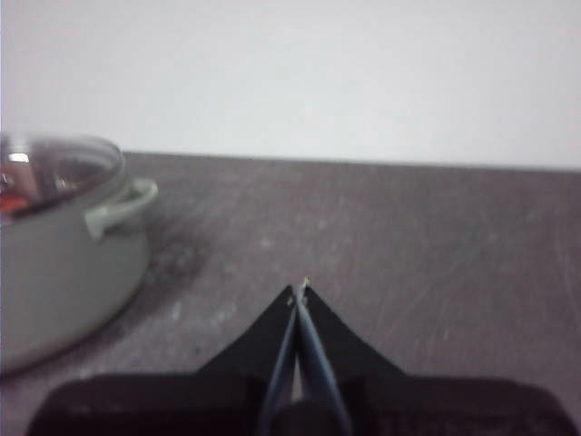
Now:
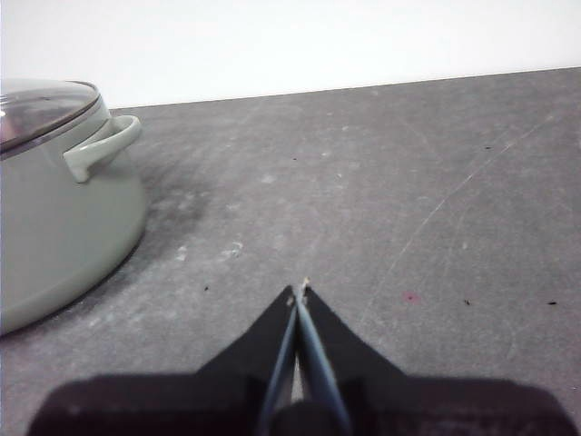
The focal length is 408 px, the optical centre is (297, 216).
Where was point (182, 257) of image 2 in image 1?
[176, 315]
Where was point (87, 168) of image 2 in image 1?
[104, 229]
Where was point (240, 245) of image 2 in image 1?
[233, 309]
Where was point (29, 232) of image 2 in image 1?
[41, 283]
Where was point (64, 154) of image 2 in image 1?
[85, 216]
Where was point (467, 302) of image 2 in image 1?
hidden
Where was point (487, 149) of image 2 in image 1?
[473, 240]
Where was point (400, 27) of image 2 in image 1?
[400, 114]
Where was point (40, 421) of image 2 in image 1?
on the gripper
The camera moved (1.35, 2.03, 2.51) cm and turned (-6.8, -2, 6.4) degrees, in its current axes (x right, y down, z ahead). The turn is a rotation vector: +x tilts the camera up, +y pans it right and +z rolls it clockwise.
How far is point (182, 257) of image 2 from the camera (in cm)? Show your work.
Same point in image 1: (176, 315)
Lens distortion: small
Corrected for the turn = (176, 315) rotated by (6.8, 2, -6.4) degrees = (203, 276)
Shift in x = 203 − 182 = 21 px
Pixels from centre = 203 − 297 = -94 px
Depth = (focal length × move right − pixels from centre × move ahead) / shift = (408 × 1.35 − (-94) × 2.51) / 21 = (550.8 − (-235.94)) / 21 = 786.74 / 21 = 37.5 cm
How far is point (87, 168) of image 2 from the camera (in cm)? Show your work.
Same point in image 1: (104, 229)
Lens distortion: small
Corrected for the turn = (104, 229) rotated by (6.8, 2, -6.4) degrees = (121, 201)
Shift in x = 121 − 87 = 34 px
Pixels from centre = 121 − 297 = -176 px
Depth = (focal length × move right − pixels from centre × move ahead) / shift = (408 × 1.35 − (-176) × 2.51) / 34 = (550.8 − (-441.76)) / 34 = 992.56 / 34 = 29.2 cm
